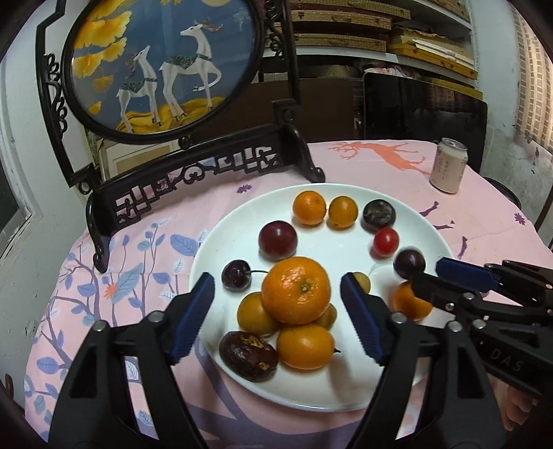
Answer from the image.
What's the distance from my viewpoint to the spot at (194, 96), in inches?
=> About 9.8 inches.
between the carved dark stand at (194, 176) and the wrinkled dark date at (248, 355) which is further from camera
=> It would be the carved dark stand.
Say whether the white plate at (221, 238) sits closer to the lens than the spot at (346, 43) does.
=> Yes
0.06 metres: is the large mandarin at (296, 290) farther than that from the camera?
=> Yes
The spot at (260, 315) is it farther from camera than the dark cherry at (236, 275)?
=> No
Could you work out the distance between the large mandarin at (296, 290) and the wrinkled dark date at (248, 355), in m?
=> Estimated: 0.051 metres.
